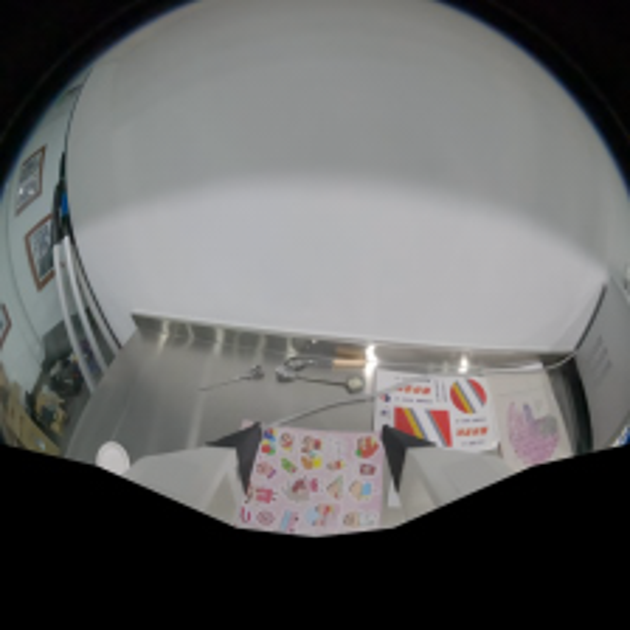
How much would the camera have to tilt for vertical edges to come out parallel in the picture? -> around 39 degrees
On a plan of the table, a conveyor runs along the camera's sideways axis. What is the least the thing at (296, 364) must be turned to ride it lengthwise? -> around 1 degree
